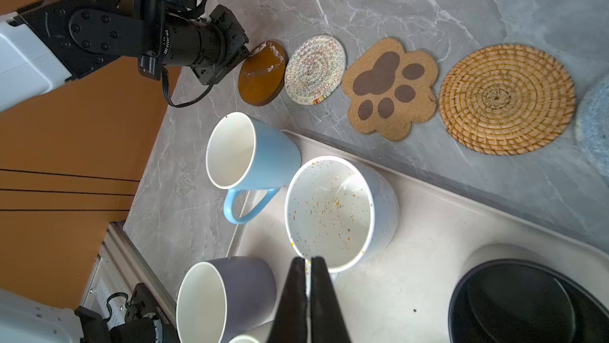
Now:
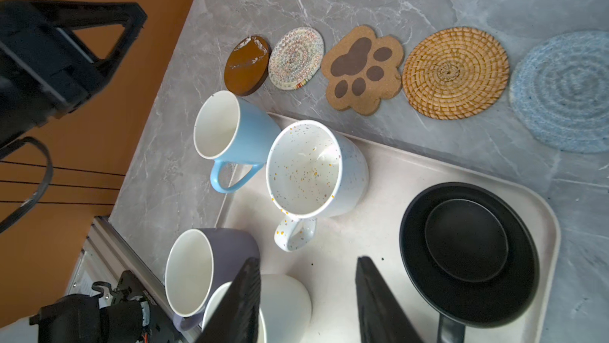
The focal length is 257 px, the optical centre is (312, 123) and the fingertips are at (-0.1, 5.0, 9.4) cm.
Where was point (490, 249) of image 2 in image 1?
[554, 325]
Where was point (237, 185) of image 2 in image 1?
[250, 214]
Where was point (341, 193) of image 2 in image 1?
[371, 245]
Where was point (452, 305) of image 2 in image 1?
out of view
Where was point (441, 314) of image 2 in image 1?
out of view
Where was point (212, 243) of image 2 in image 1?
[224, 278]
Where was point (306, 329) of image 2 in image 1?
out of view
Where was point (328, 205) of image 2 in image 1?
[358, 260]
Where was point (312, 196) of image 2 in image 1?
[334, 231]
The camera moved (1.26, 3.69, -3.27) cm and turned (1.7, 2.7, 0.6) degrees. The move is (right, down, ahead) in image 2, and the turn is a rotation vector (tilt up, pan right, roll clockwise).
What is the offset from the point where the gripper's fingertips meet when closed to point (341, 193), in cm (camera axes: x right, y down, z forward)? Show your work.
Match in image 1: (371, 245)
Lens distortion: small
Without the rotation = (371, 245) rotated by (-1.7, -2.7, -0.6) degrees = (360, 253)
Parallax in y = 253 - 193 = 60 px
Pixels from centre = 253 - 123 = 130 px
Depth = (focal length * move down - pixels from centre * move ahead) / parallax = (257 * 3.69 - 130 * (-3.27)) / 60 = (948.33 - (-425.1)) / 60 = 1373.43 / 60 = 22.9 cm
Right of the camera: about 2.5 cm
Down from the camera: about 5.9 cm
From the fingertips = (right, down, depth) - fingertips = (2.5, 5.9, 22.9) - (-0.1, 5.0, 9.4) = (2.6, 0.9, 13.5) cm
Between the fingers? no
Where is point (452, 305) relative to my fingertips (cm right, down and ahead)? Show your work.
Match in image 1: out of view, so can't triangulate
Depth by eye: about 18.1 cm
Right of the camera: about 9.9 cm
Down from the camera: about 12.0 cm
From the fingertips = (right, down, depth) - fingertips = (9.9, 12.0, 18.1) - (-0.1, 5.0, 9.4) = (10.0, 7.0, 8.7) cm
Between the fingers? no
